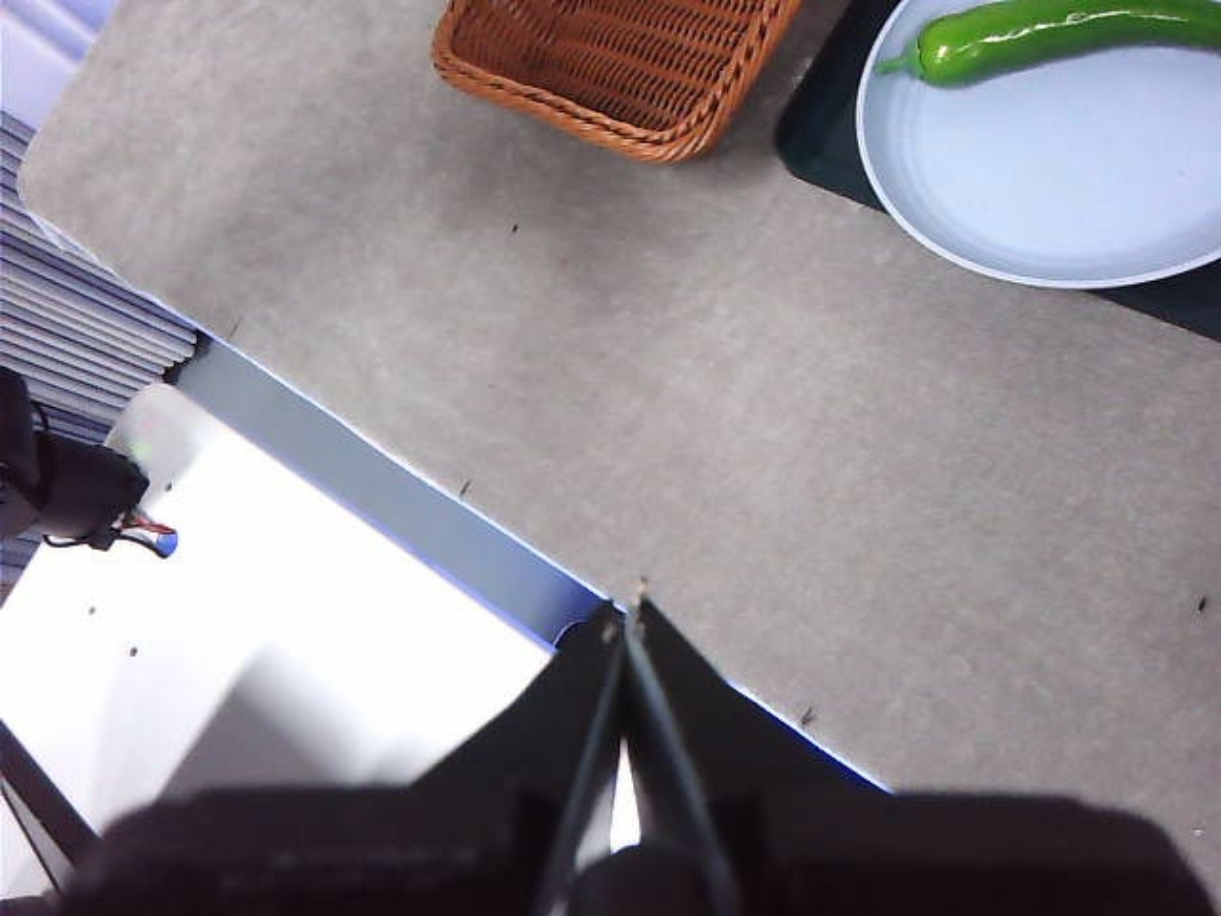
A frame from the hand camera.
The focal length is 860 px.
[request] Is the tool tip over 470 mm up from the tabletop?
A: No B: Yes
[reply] A
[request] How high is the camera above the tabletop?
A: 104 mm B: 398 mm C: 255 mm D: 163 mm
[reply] B
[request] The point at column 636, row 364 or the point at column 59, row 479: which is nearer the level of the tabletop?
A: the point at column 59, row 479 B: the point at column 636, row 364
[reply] B
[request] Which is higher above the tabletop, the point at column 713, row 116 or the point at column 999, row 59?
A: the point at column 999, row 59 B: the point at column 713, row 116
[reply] B
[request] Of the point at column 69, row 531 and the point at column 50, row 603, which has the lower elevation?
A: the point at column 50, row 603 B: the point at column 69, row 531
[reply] A
